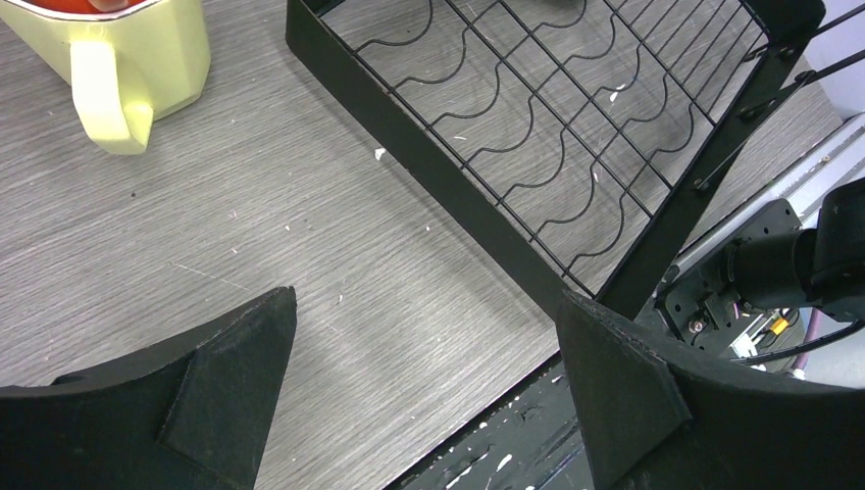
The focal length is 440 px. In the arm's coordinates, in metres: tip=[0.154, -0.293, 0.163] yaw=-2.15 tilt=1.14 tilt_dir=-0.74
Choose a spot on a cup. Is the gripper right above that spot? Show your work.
Cup: at (131, 53)
Where the gripper would land: (349, 327)
Gap right in the picture ≈ -0.116 m
Gap up in the picture ≈ 0.109 m
Picture right, in the arm's axes = (cos(yaw), sin(yaw)) = (cos(-2.15), sin(-2.15)) = (-0.547, -0.837)
Picture up, in the arm's axes = (-sin(yaw), cos(yaw)) = (0.837, -0.547)
Move = gap right × picture right + gap up × picture up = -0.116 × (-0.547, -0.837) + 0.109 × (0.837, -0.547) = (0.155, 0.037) m
Target = tip + move = (0.154, -0.293) + (0.155, 0.037) = (0.309, -0.256) m
Distance to move = √(0.155² + 0.037²) = 0.159 m
Lined up (within 0.02 m)? 0.159 ≥ 0.02, so no
